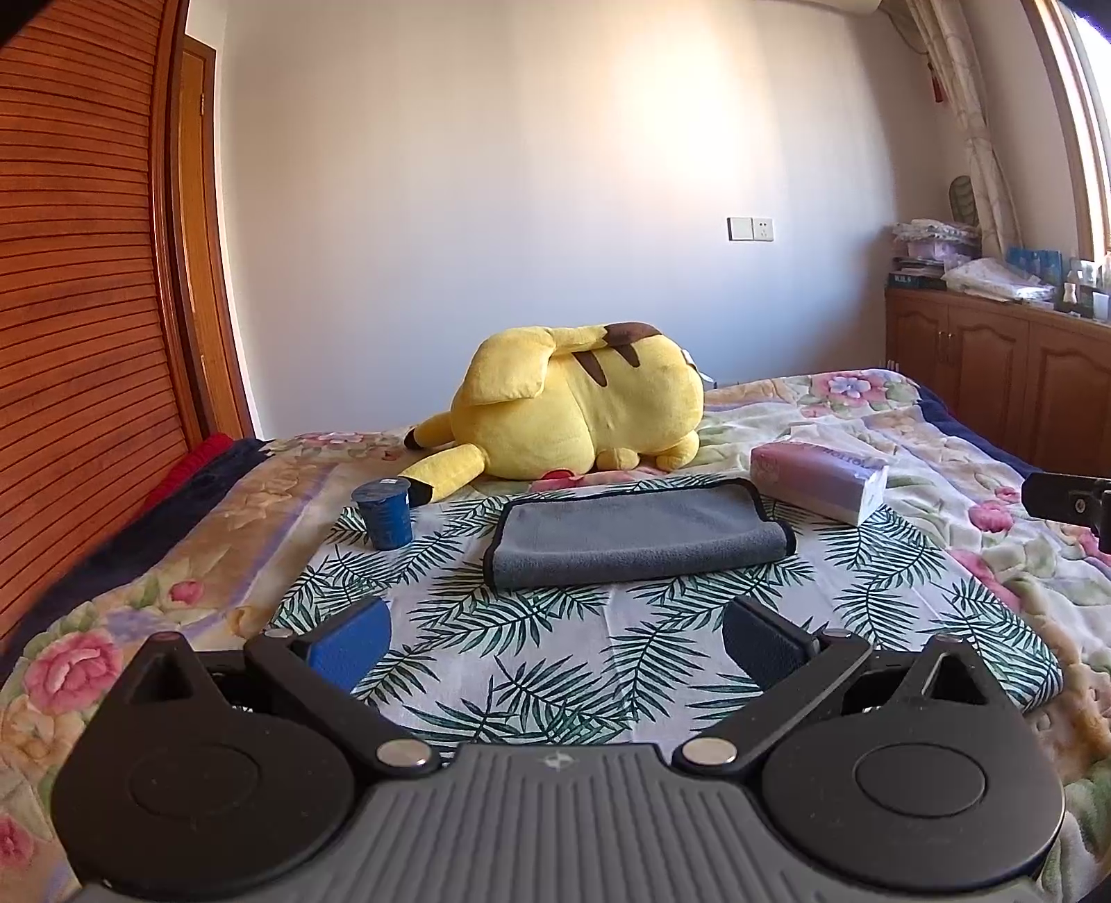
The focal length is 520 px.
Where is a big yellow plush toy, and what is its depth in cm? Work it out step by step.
Location: (580, 399)
Opposite edges: (538, 327), (557, 469)
Size in the image = √((557 − 538)² + (469 − 327)²) = 143 px
Physical size ≈ 21.7 cm
Depth = focal length × physical size / size in the image = 520 × 21.7 / 143 = 78.9 cm
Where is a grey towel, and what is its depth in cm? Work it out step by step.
Location: (626, 534)
Opposite edges: (489, 548), (777, 521)
Size in the image = √((777 − 489)² + (548 − 521)²) = 289 px
Physical size ≈ 28.7 cm
Depth = focal length × physical size / size in the image = 520 × 28.7 / 289 = 51.6 cm
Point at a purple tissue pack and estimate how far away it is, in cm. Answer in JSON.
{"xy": [834, 484], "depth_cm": 51.7}
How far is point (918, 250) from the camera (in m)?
1.42
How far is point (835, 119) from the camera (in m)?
1.40
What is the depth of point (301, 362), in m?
1.74
